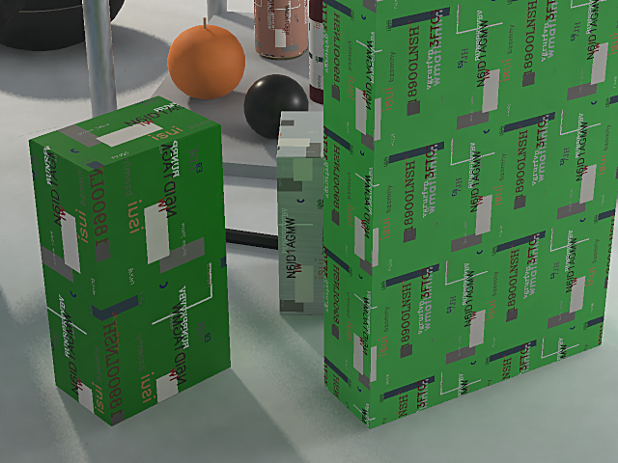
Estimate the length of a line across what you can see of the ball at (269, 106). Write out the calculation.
Physical size ≈ 5.5 cm
Edge pixels: (249, 126), (296, 82)
Size in the image = √((296 - 249)² + (126 - 82)²) = 64 px
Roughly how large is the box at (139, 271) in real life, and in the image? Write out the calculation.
Physical size ≈ 19.1 cm
Edge pixels: (121, 108), (154, 404)
Size in the image = √((154 - 121)² + (404 - 108)²) = 298 px
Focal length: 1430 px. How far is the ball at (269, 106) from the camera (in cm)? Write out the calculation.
Distance = focal length · physical size / size in the image = 1430 · 5.5 / 64 = 122.9 cm
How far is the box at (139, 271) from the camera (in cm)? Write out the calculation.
Distance = focal length · physical size / size in the image = 1430 · 19.1 / 298 = 91.7 cm
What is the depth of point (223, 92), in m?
1.312
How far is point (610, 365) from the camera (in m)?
0.960
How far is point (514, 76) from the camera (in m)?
0.837
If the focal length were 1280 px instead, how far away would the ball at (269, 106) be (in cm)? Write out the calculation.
Distance = focal length · physical size / size in the image = 1280 · 5.5 / 64 = 110.0 cm
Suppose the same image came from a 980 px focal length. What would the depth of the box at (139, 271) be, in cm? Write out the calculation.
Distance = focal length · physical size / size in the image = 980 · 19.1 / 298 = 62.8 cm
